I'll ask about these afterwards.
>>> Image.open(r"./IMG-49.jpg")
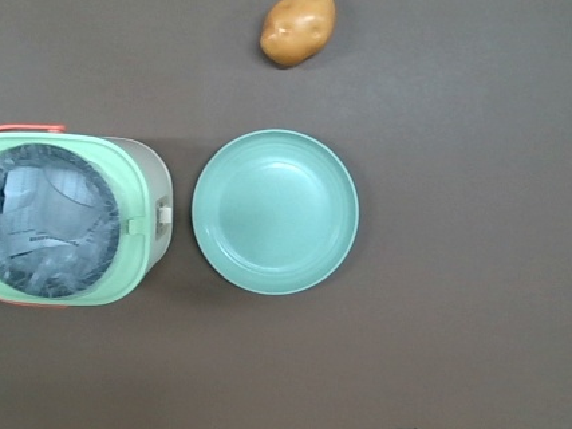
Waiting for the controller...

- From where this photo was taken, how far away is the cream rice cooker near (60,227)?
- 18.0 in
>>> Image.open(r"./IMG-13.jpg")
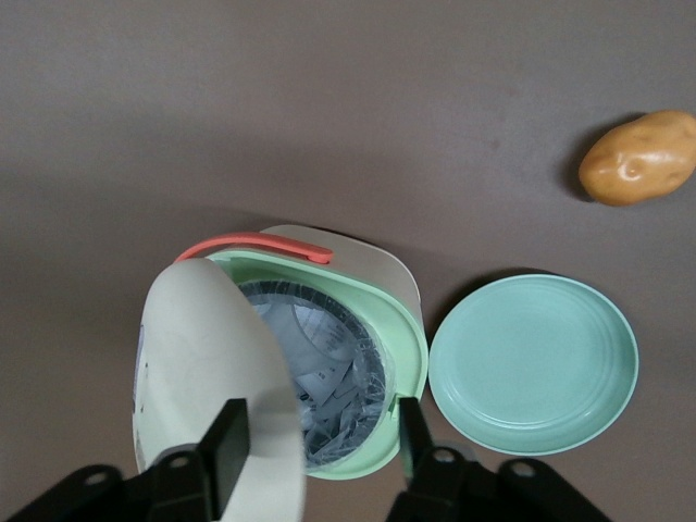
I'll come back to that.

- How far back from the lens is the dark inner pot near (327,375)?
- 11.5 in
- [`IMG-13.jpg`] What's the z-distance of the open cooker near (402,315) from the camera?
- 10.7 in
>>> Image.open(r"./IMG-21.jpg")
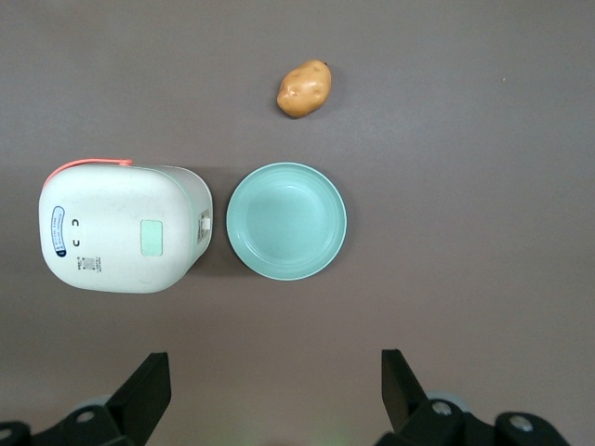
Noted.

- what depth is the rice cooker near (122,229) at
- 17.0 in
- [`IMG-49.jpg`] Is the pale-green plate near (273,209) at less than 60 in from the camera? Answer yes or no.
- yes
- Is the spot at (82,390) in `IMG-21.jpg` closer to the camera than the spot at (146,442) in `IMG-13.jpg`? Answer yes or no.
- no
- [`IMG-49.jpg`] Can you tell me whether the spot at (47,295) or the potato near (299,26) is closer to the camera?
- the spot at (47,295)
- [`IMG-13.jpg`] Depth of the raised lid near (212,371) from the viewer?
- 6.8 in
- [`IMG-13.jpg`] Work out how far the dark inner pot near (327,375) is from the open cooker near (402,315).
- 2.7 in
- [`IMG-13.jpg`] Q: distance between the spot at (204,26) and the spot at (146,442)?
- 14.7 in
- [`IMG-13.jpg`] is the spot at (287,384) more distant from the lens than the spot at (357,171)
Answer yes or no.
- no
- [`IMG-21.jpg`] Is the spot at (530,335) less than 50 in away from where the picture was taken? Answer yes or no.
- yes
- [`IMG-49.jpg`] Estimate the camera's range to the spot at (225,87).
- 24.5 in
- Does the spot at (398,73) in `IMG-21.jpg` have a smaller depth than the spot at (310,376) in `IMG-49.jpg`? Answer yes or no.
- yes
